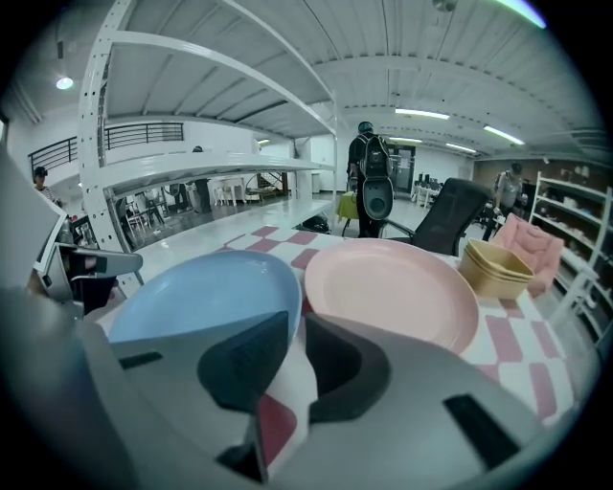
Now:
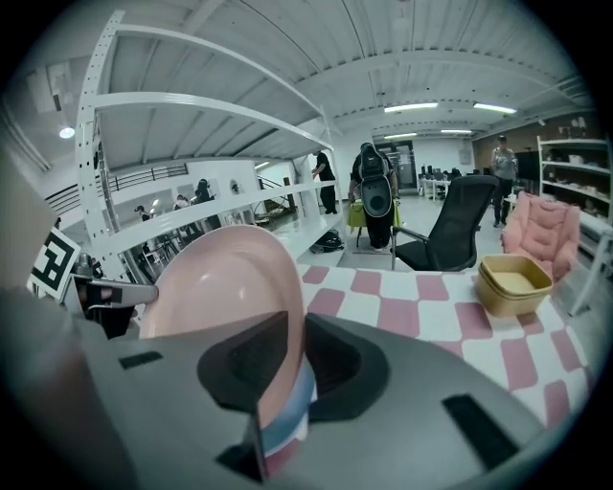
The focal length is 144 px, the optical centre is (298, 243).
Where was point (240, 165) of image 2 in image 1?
[240, 135]
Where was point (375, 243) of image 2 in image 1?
[361, 236]
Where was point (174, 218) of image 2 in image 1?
[168, 162]
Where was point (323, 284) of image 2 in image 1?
[310, 246]
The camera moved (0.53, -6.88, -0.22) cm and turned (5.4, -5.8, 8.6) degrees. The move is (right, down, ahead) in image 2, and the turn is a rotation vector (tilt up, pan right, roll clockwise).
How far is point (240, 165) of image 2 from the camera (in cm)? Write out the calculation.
Match in image 1: (240, 135)
Lens distortion: too large to triangulate
Depth ≈ 351.4 cm
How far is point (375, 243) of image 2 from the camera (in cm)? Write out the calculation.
Match in image 1: (361, 236)
Lens distortion: too large to triangulate
Depth ≈ 189.6 cm
